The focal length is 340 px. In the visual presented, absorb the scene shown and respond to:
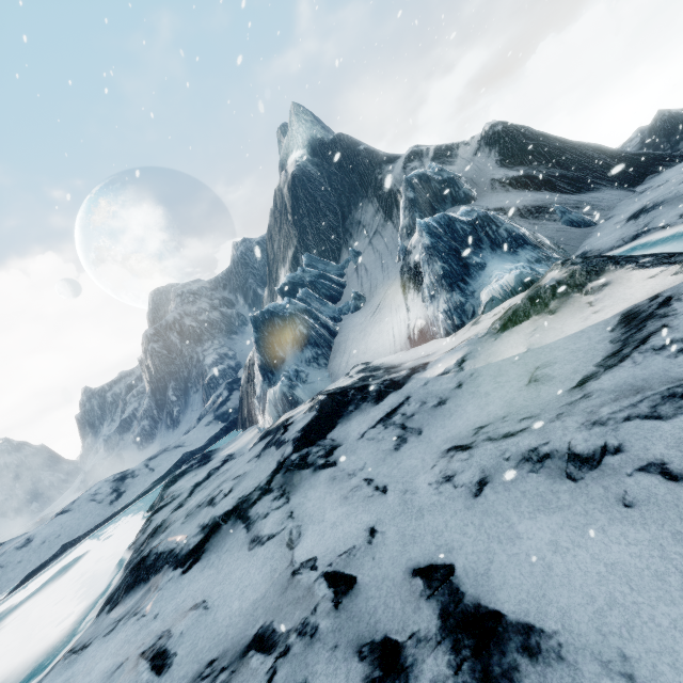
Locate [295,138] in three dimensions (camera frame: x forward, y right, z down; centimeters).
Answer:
(5059, -688, -3012)

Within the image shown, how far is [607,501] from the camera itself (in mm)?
3850

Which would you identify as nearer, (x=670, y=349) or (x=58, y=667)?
(x=670, y=349)

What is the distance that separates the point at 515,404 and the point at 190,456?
32.6 metres

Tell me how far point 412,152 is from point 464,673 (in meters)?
39.8

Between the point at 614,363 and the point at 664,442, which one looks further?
the point at 614,363

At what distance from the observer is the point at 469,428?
7.20 metres

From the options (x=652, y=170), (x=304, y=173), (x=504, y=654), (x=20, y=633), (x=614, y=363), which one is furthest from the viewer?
(x=304, y=173)

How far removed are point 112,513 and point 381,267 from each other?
1192 inches

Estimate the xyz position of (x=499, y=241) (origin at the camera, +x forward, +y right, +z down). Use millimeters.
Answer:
(17656, 8194, -5159)

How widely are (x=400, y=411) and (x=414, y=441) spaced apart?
183 centimetres

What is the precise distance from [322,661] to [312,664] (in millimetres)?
130

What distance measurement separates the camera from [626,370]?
5.43 m

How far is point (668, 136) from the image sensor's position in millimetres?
31078

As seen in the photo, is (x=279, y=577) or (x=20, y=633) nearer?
(x=279, y=577)

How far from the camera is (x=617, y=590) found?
3.06 m

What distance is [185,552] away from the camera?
9.13 metres

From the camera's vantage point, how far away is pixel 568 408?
5535 mm

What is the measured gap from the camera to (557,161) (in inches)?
966

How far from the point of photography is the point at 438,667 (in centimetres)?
309

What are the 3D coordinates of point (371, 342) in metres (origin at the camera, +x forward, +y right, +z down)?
(21.56, 1.92, 0.03)

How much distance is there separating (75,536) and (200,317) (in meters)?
46.5

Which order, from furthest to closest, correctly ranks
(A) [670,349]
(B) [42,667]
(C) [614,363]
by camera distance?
1. (B) [42,667]
2. (C) [614,363]
3. (A) [670,349]
